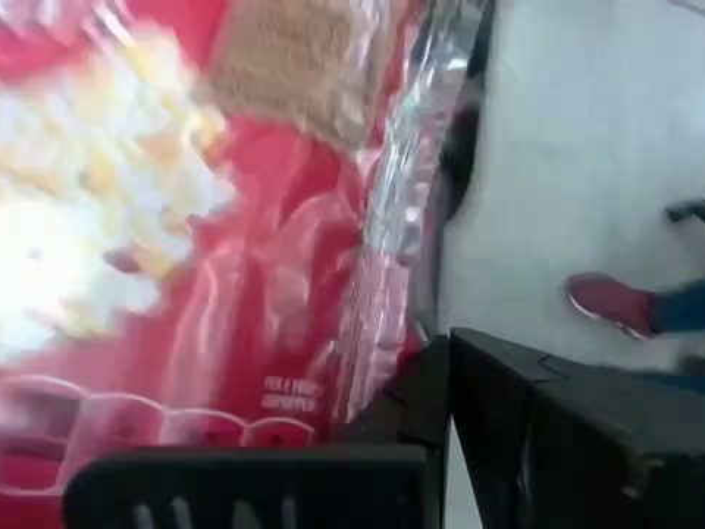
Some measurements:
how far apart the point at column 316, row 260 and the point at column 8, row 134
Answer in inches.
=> 3.4 inches
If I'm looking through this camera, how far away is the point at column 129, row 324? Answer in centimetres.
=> 13.3 centimetres
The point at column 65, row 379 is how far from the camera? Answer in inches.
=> 5.0 inches
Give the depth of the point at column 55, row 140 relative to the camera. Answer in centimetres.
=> 13.5 centimetres
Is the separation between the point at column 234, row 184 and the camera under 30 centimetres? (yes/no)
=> yes
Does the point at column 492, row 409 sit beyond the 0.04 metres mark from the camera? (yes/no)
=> yes
